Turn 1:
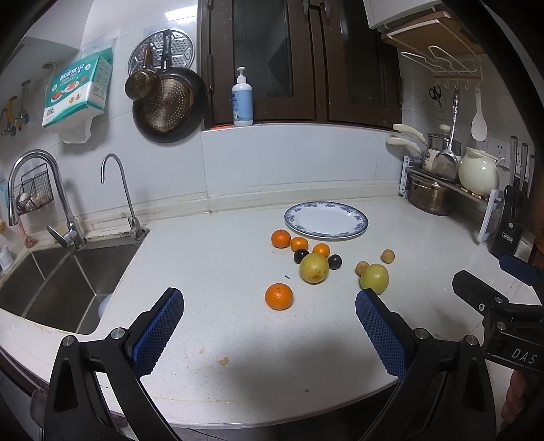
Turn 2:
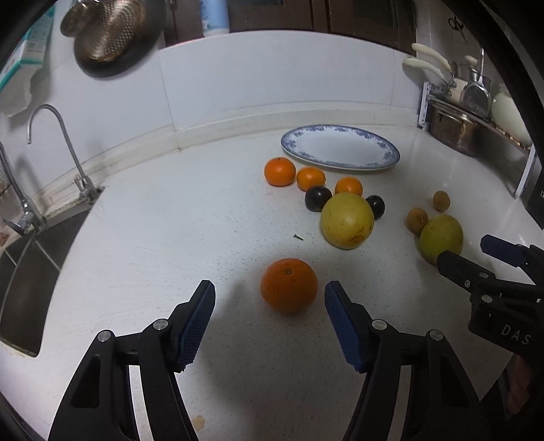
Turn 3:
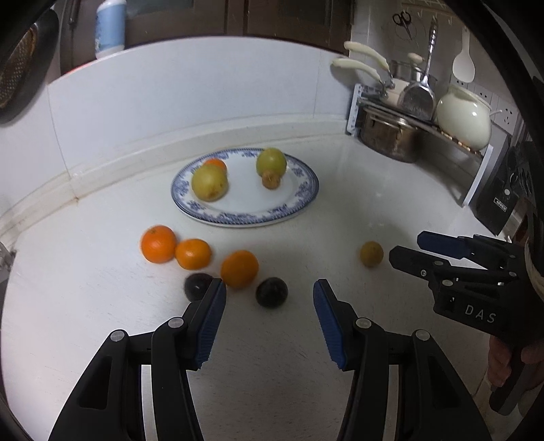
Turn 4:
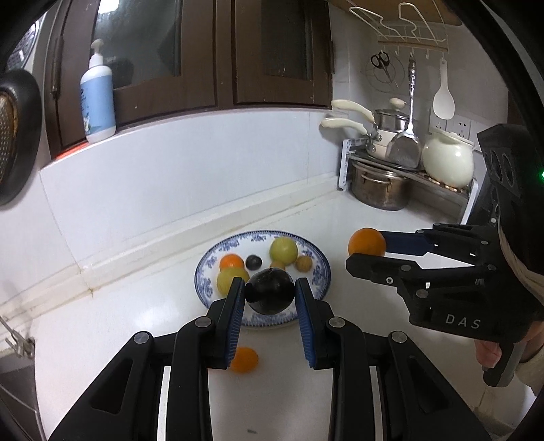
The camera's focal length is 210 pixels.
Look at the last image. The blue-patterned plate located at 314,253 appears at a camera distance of 36 cm.
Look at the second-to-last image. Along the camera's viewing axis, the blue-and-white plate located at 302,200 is 26 cm out.
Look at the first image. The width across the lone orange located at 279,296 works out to 4 cm.
